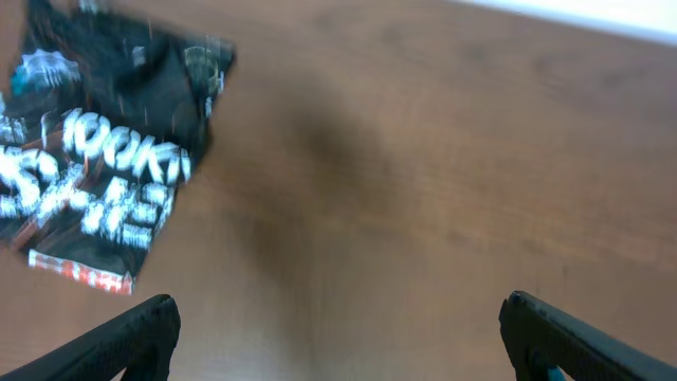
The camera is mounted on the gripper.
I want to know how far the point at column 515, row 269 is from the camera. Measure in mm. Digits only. 341
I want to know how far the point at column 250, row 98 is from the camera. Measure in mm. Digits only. 362
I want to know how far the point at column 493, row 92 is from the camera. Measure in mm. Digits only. 417
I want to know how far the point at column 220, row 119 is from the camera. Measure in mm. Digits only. 348
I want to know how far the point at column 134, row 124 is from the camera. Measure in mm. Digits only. 291
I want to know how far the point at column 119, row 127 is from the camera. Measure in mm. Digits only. 287
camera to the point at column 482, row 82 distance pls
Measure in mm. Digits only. 421
